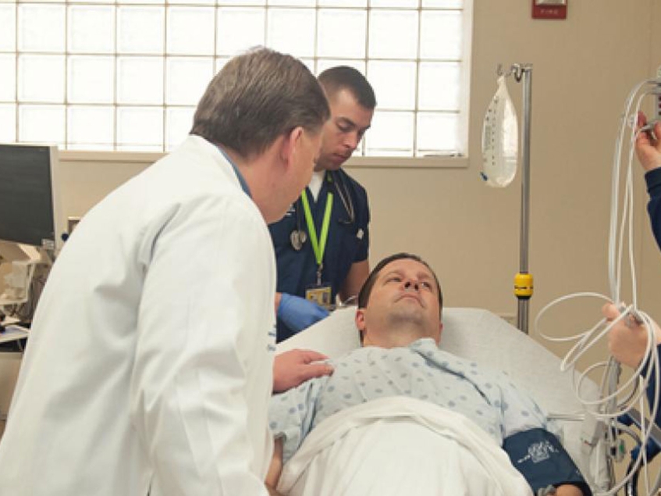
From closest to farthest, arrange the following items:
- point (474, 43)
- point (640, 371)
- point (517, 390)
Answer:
point (640, 371) → point (517, 390) → point (474, 43)

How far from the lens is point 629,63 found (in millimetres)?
4233

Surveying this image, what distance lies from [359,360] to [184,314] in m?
1.30

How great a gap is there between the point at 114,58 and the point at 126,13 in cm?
21

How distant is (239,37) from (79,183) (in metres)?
0.94

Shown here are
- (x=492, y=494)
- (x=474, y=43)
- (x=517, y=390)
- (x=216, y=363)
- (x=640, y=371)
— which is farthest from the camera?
(x=474, y=43)

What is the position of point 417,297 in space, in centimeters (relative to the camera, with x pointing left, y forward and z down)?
(-24, 284, 14)

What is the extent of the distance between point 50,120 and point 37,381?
3.34m

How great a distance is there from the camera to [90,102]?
15.0 ft

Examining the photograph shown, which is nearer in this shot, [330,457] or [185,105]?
[330,457]

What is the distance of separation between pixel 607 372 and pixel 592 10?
2.56 metres

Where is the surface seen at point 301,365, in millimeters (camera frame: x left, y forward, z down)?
(68, 2422, 279)

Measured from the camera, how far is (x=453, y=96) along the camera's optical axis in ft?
14.8

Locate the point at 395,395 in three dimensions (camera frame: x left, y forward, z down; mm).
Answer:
(-153, 2413, 349)

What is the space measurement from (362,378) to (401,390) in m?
0.10

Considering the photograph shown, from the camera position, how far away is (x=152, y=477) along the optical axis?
146cm

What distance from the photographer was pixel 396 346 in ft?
9.18

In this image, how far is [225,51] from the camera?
4511 millimetres

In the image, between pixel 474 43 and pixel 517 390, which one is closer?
pixel 517 390

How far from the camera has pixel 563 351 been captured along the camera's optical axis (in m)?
4.36

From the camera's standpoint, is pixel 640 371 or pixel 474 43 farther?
pixel 474 43

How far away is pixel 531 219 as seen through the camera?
14.1 ft

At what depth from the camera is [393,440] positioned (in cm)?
214
